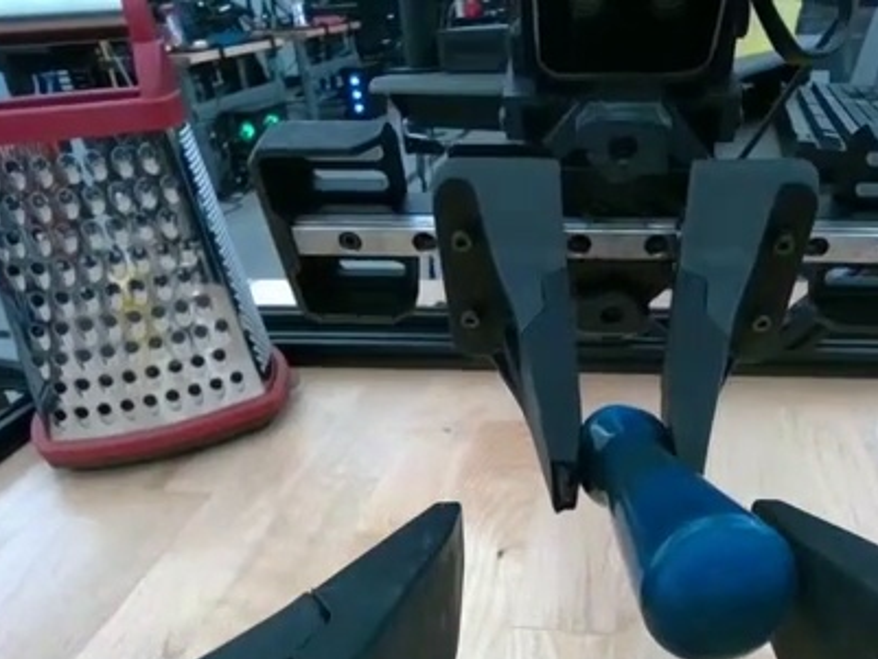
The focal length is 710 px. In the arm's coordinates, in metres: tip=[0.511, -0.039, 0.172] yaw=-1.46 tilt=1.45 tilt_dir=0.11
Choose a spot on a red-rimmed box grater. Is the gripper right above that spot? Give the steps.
Red-rimmed box grater: at (154, 364)
Spot straight below the gripper: (603, 525)
Error right in the picture ≈ -0.239 m
Error up in the picture ≈ 0.291 m
Picture right, in the arm's axes = (cos(yaw), sin(yaw)) = (cos(-1.46), sin(-1.46)) = (0.111, -0.994)
Picture up, in the arm's axes = (-sin(yaw), cos(yaw)) = (0.994, 0.111)
Move = error right × picture right + error up × picture up = -0.239 × (0.111, -0.994) + 0.291 × (0.994, 0.111) = (0.263, 0.270) m
Target = tip + move = (0.511, -0.039) + (0.263, 0.270) = (0.774, 0.231) m
Distance to move = √(0.263² + 0.270²) = 0.377 m
Lined up (within 0.02 m)? 0.377 ≥ 0.02, so no
